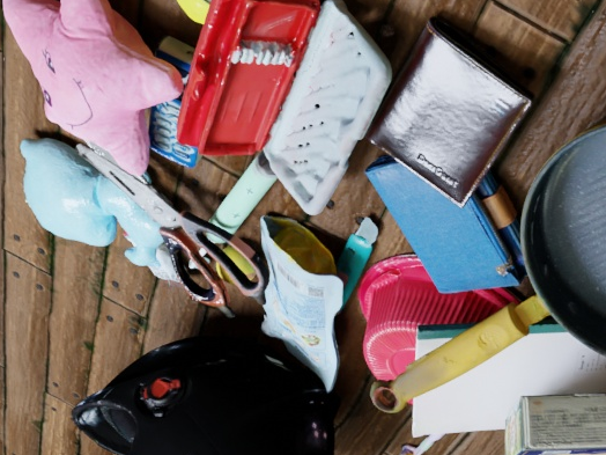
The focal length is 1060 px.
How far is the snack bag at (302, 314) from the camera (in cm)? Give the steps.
Opposite edges: (264, 215), (329, 391)
True size across the line of sight ≈ 18.2 cm
Apparent size = √((329 - 264)² + (391 - 215)²) = 188 px
Distance from the camera = focal length × true size / apparent size = 1060 × 18.2 / 188 = 102.6 cm
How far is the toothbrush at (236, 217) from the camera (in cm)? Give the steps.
Opposite edges: (260, 153), (230, 256)
True size across the line of sight ≈ 10.1 cm
Apparent size = √((260 - 230)² + (256 - 153)²) = 107 px
Distance from the camera = focal length × true size / apparent size = 1060 × 10.1 / 107 = 100.1 cm
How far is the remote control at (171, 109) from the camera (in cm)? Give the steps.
Opposite edges: (167, 36), (175, 163)
True size across the line of sight ≈ 10.8 cm
Apparent size = √((175 - 167)² + (163 - 36)²) = 127 px
Distance from the camera = focal length × true size / apparent size = 1060 × 10.8 / 127 = 90.1 cm
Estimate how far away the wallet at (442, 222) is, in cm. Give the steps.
Opposite edges: (388, 156), (472, 290)
True size across the line of sight ≈ 12.9 cm
Apparent size = √((472 - 388)² + (290 - 156)²) = 158 px
Distance from the camera = focal length × true size / apparent size = 1060 × 12.9 / 158 = 86.5 cm
